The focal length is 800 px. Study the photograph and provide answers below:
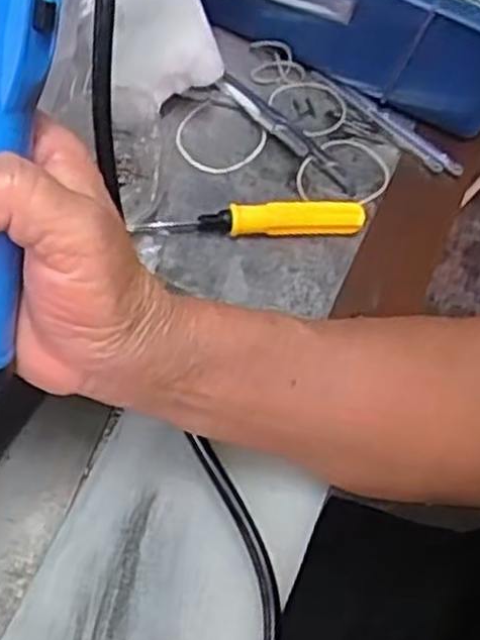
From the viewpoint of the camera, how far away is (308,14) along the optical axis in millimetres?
423

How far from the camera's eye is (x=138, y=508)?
31.8 cm

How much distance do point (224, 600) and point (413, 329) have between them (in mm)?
132

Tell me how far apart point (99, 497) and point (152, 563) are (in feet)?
0.112

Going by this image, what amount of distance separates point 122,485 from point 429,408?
124 millimetres

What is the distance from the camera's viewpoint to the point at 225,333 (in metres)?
0.284

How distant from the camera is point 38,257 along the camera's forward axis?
234 millimetres

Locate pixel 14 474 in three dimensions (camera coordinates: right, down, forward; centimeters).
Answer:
(-9.3, 6.4, 31.8)

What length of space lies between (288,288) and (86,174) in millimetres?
159

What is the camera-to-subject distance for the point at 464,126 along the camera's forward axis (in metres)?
0.455

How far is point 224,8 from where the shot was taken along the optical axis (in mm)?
434

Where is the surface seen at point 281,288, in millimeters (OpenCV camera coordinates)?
(19, -15, 395)

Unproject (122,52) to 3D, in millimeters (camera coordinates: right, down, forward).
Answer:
(-58, -130, 399)

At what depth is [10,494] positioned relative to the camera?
0.314 metres

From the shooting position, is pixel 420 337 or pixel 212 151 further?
pixel 212 151

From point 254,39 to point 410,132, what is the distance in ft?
0.323

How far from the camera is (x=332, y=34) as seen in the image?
430 millimetres

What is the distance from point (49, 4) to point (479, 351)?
0.680 feet

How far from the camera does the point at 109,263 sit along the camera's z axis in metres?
0.240
